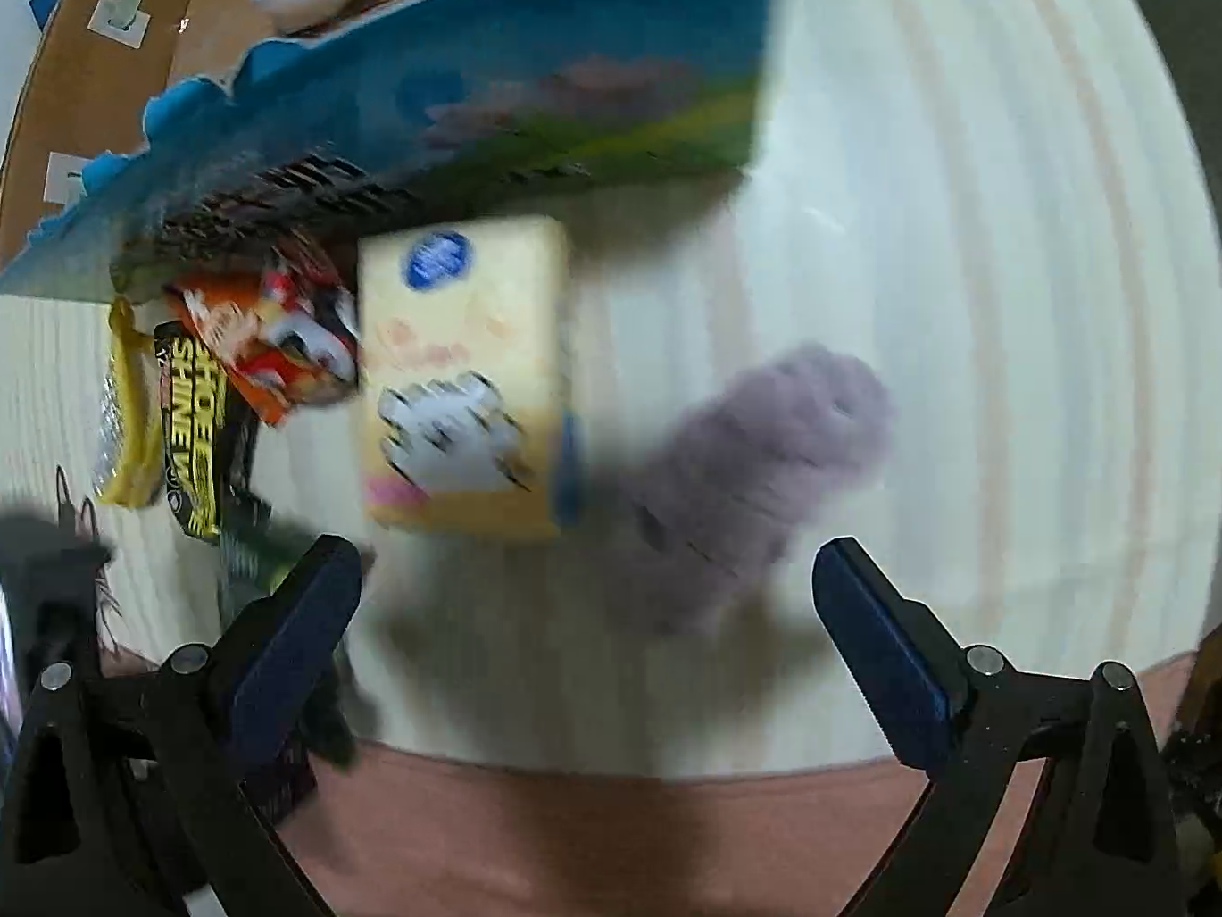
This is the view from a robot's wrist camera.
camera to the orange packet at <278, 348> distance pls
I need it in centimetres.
16.6 cm
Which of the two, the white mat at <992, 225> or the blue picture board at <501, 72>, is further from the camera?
The white mat
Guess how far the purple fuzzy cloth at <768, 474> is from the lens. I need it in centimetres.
16.0 cm
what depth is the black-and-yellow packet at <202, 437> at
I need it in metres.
0.191 m
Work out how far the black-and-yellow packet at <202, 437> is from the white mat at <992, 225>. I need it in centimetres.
31.2 cm
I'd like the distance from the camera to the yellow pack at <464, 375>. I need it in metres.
0.147 m
